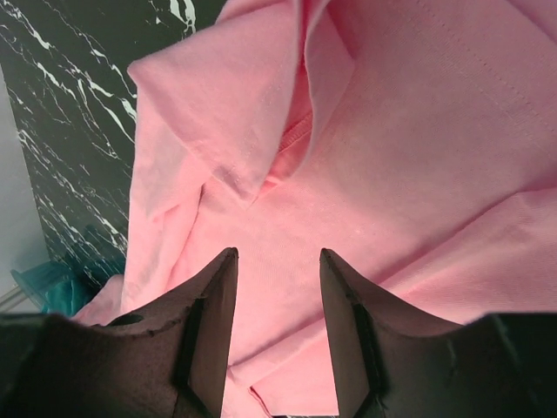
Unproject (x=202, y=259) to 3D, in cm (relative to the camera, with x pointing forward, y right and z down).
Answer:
(31.2, -7.3, 4.2)

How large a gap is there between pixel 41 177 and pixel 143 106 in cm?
36.5

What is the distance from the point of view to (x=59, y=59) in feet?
0.90

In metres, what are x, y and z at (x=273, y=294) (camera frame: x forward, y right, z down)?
(0.269, -0.007, 0.065)

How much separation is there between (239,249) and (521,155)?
191 mm

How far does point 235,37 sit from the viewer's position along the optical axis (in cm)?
15.7

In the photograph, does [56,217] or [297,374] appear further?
[56,217]

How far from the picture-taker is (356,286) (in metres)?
0.10

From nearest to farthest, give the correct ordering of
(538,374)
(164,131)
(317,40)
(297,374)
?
(538,374)
(317,40)
(164,131)
(297,374)

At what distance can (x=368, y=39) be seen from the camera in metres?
0.13

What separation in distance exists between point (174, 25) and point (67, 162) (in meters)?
0.29

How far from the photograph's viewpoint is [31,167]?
0.49 metres

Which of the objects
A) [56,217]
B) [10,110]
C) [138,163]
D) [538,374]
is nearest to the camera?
[538,374]

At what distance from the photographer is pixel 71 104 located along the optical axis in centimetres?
30.5

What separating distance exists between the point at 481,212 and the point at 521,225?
0.047 ft

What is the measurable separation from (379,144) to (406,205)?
0.03m

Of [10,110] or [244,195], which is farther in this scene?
[10,110]

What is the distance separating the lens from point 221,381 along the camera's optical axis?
111 millimetres

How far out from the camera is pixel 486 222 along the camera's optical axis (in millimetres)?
137

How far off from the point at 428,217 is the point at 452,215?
0.40 inches

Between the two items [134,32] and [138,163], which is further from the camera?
[138,163]

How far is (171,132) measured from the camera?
0.22 m

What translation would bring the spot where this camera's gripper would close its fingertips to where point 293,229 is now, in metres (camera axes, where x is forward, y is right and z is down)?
(0.062, 0.009, -0.009)

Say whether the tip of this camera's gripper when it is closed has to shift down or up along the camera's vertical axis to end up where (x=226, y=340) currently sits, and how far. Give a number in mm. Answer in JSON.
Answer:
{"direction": "down", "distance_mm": 26}

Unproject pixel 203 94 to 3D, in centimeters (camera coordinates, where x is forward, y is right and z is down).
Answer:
(18.7, -4.3, -6.5)

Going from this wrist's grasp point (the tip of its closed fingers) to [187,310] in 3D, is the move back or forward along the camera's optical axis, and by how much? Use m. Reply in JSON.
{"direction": "back", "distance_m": 0.067}

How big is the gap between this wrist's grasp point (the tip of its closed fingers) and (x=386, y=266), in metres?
0.07
